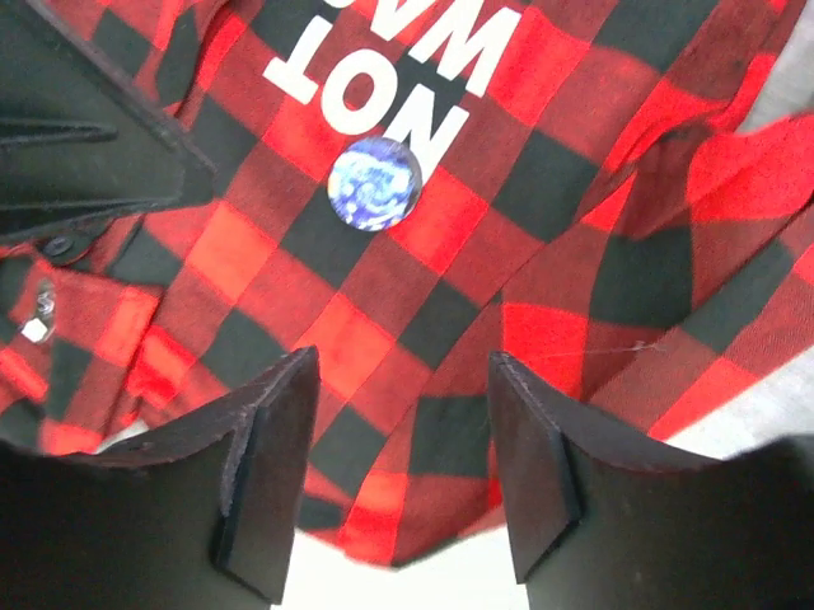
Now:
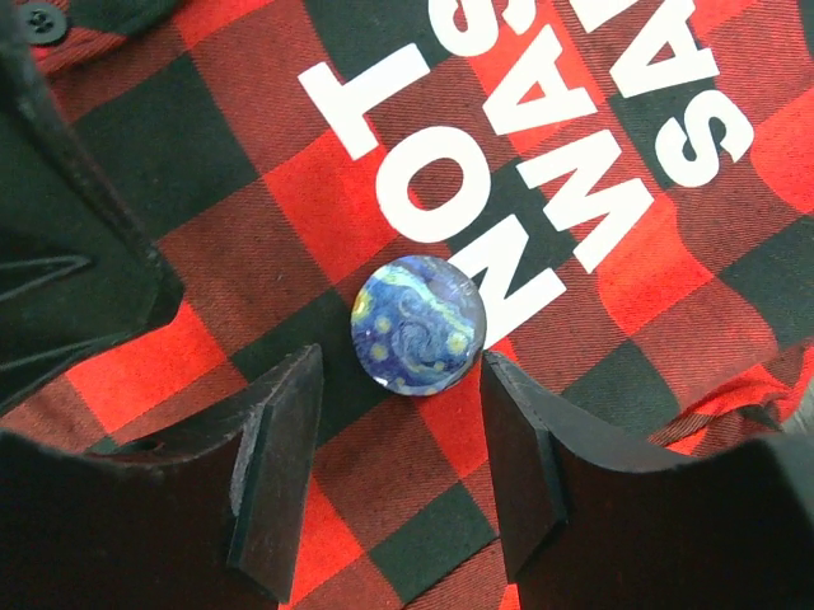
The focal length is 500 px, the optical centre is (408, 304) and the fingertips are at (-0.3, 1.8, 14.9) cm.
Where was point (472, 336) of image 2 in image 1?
[410, 174]
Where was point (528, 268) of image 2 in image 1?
[440, 113]
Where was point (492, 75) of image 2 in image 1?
[369, 5]
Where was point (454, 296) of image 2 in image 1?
[389, 154]
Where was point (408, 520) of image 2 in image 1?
[416, 313]
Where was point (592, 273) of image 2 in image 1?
[484, 95]
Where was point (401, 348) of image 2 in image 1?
[364, 200]
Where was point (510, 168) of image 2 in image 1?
[405, 56]
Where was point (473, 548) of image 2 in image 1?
[467, 322]
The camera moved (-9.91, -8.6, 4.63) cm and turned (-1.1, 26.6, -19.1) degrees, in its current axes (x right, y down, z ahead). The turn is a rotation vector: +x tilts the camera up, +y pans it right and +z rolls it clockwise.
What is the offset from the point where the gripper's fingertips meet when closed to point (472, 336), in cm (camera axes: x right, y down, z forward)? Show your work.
In image 1: (410, 174)
Lens distortion: small
Without the rotation = (410, 174) rotated by (1.1, -26.6, 19.1) degrees = (216, 119)
Parallax in x = 216 - 472 = -256 px
Pixels from centre = 216 - 408 = -192 px
Depth = (focal length · move right - pixels from centre · move ahead) / parallax = (500 · (-9.91) - (-192) · 4.63) / (-256) = (-4955 - (-888.96)) / (-256) = -4066.04 / (-256) = 15.9 cm
Right of the camera = (x - centre x) · depth / focal length = (472 - 408) · 15.9 / 500 = 2.0 cm
Down from the camera = (y - centre y) · depth / focal length = (336 - 304) · 15.9 / 500 = 1.0 cm
From the fingertips = (right, down, depth) - fingertips = (2.0, 1.0, 15.9) - (-0.3, 1.8, 14.9) = (2.3, -0.8, 1.0) cm
Would the fingertips close on that exact spot? maybe
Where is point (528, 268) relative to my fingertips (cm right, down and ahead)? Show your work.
In image 1: (440, 113)
Lens distortion: small
Without the rotation = (440, 113) rotated by (1.1, -26.6, 19.1) degrees = (270, 74)
Parallax in x = 270 - 528 = -258 px
Pixels from centre = 270 - 408 = -138 px
Depth = (focal length · move right - pixels from centre · move ahead) / parallax = (500 · (-9.91) - (-138) · 4.63) / (-258) = (-4955 - (-638.94)) / (-258) = -4316.06 / (-258) = 16.7 cm
Right of the camera = (x - centre x) · depth / focal length = (528 - 408) · 16.7 / 500 = 4.0 cm
Down from the camera = (y - centre y) · depth / focal length = (268 - 304) · 16.7 / 500 = -1.2 cm
From the fingertips = (right, down, depth) - fingertips = (4.0, -1.2, 16.7) - (-0.3, 1.8, 14.9) = (4.3, -3.0, 1.8) cm
Would the fingertips close on that exact spot? no
